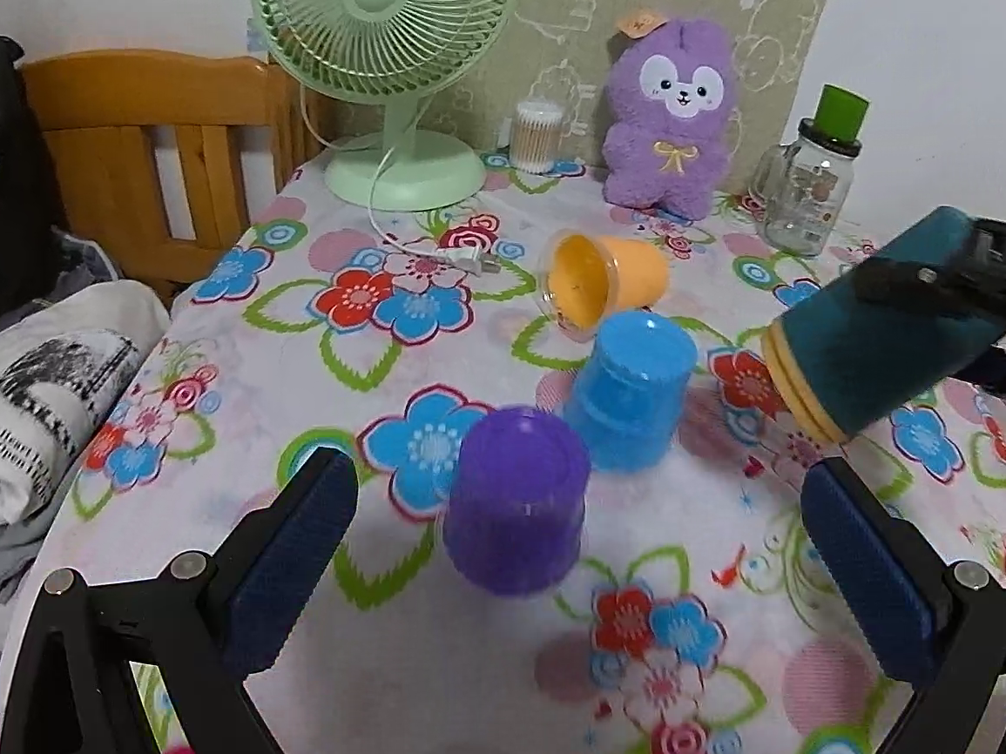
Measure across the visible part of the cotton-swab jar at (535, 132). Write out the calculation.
Physical size ≈ 8.5 cm
Opposite edges: (529, 171), (542, 99)
Size in the image = sqrt((542 - 529)^2 + (171 - 99)^2) = 73 px
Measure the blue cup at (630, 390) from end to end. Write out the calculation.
Physical size ≈ 9.1 cm
Opposite edges: (600, 469), (659, 316)
Size in the image = sqrt((659 - 600)^2 + (469 - 316)^2) = 164 px
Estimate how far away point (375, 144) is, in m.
0.55
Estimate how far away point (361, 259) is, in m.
0.42
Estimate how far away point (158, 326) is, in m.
0.50
